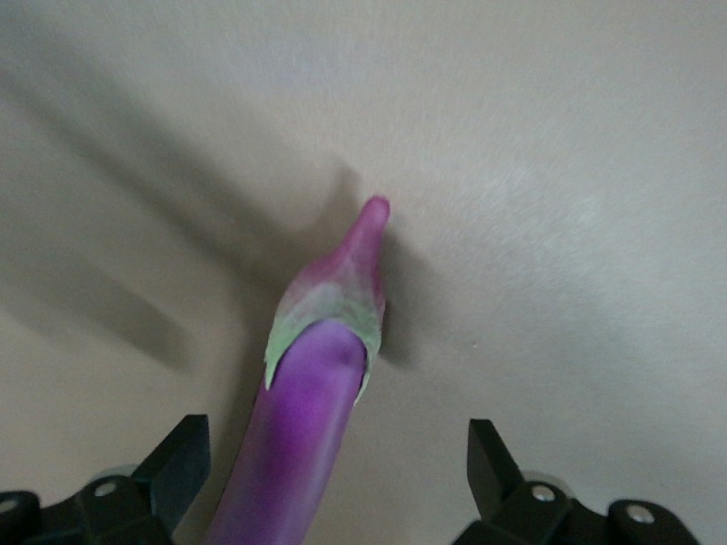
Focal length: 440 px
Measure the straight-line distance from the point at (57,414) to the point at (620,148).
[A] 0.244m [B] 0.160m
A

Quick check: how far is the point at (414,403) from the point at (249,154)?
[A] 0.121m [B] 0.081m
A

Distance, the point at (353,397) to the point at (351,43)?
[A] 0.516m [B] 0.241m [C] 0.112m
C

